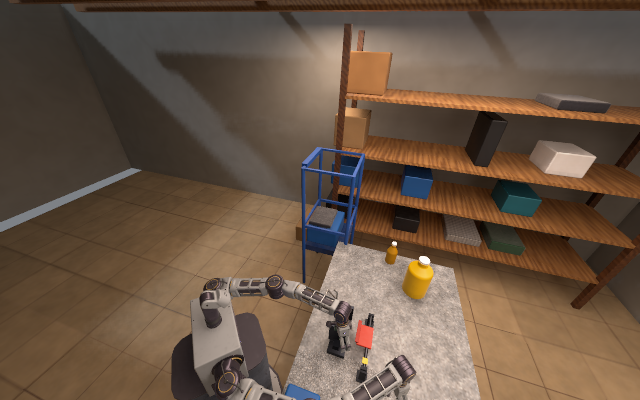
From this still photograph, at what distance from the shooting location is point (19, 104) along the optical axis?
3526 millimetres

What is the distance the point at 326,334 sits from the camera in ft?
5.145

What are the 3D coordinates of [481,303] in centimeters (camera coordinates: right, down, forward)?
(182.6, 117.0, 266.0)

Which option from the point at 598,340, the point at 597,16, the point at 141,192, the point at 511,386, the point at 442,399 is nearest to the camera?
the point at 442,399

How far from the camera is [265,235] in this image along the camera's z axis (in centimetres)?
350.9

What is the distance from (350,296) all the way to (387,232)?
1.354m

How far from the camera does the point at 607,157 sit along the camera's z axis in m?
2.630

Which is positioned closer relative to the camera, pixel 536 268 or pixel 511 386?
pixel 511 386

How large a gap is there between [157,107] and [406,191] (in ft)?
14.562

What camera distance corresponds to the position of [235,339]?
1.043 m

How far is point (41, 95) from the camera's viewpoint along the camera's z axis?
3725 mm

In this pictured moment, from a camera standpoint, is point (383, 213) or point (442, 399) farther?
point (383, 213)

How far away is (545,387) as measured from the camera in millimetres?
2000

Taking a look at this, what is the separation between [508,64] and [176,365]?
376.3 centimetres

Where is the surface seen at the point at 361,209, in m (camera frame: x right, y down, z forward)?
(0.598, 0.137, 3.389)

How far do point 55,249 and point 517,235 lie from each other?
232.18 inches

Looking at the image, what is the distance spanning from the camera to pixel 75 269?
113.24 inches

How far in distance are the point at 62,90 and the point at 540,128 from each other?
276.43 inches

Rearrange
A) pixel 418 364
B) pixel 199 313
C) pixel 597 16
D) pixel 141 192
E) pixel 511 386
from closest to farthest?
1. pixel 199 313
2. pixel 418 364
3. pixel 511 386
4. pixel 597 16
5. pixel 141 192

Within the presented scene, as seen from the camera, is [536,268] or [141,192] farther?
[141,192]

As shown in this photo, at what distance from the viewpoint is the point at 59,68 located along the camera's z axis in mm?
3862

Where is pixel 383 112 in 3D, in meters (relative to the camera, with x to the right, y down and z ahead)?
(0.836, -1.152, 3.099)

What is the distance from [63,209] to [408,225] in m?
5.430
